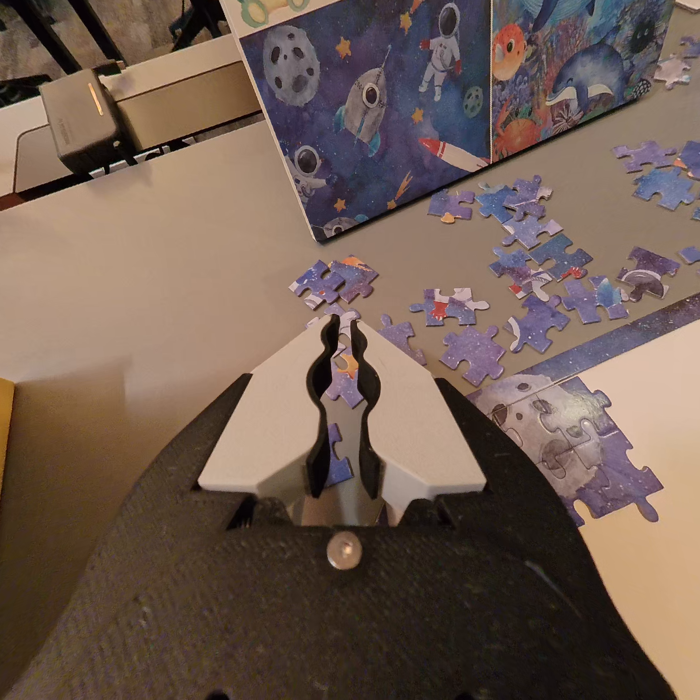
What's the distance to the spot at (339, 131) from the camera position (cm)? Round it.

Around 18cm

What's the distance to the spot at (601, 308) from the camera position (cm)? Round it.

Around 18cm

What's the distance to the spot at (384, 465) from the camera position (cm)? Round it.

Around 7cm

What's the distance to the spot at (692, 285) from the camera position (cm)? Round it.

Around 18cm

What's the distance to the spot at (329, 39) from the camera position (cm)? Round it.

Around 16cm

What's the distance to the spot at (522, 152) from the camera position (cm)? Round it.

Around 24cm

